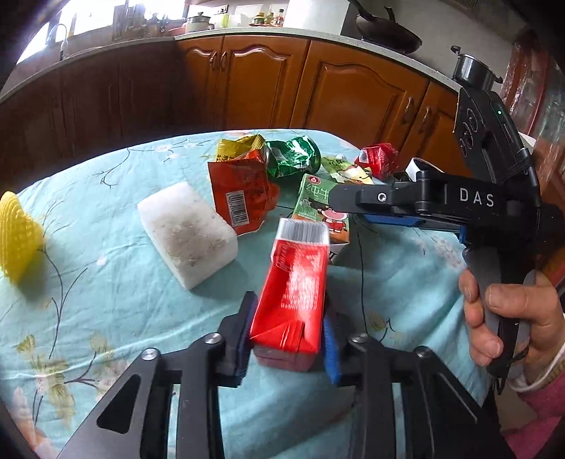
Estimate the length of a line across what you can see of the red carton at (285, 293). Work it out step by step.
Physical span ≈ 3.0 cm
Opposite edges: (262, 291), (323, 298)
Apparent span = √((323 - 262)² + (298 - 291)²) = 61 px
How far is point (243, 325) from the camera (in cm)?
8.9
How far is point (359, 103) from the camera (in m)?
0.646
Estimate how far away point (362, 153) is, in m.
0.323
